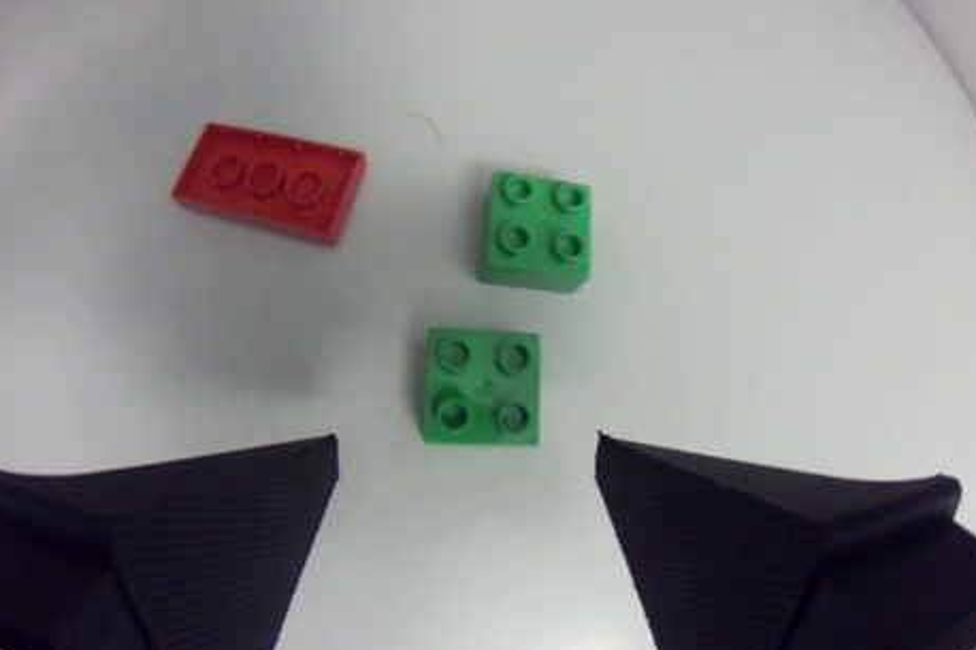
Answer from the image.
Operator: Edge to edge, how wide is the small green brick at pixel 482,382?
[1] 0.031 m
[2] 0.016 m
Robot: 1
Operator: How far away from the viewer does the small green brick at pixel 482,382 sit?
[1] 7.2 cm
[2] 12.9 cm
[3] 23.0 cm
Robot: 2
